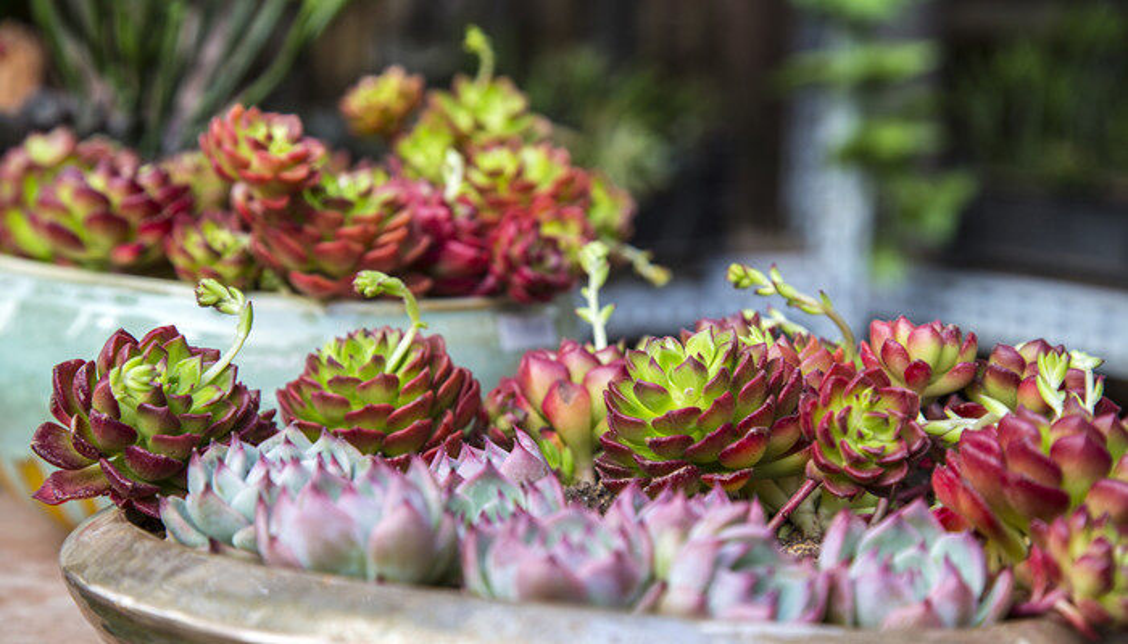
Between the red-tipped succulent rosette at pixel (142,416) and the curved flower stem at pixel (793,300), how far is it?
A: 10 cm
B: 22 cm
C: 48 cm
B
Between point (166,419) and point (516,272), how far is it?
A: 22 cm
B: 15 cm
A
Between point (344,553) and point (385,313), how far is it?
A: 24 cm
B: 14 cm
A
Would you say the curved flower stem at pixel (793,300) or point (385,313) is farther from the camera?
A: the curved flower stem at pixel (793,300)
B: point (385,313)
B
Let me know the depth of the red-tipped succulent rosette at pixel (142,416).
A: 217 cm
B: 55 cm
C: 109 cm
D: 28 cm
B
